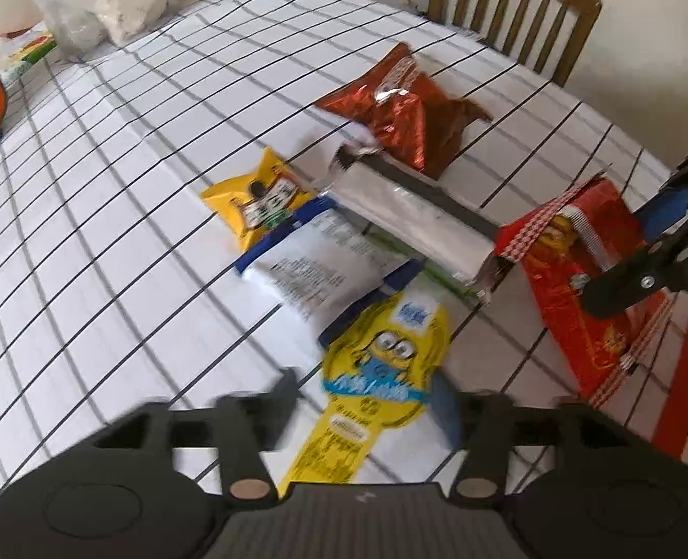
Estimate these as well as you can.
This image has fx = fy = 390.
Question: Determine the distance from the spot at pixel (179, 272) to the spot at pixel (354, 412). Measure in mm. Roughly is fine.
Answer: 127 mm

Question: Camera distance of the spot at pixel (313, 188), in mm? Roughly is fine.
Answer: 222 mm

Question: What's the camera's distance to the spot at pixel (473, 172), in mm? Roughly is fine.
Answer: 247 mm

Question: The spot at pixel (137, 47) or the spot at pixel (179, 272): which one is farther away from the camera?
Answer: the spot at pixel (137, 47)

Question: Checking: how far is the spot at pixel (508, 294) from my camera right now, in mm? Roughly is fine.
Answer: 204 mm

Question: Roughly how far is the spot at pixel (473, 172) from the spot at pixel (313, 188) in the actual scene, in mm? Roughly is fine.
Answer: 111 mm

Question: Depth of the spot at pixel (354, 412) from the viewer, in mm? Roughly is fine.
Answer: 168 mm

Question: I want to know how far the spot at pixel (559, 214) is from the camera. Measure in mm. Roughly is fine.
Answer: 156 mm

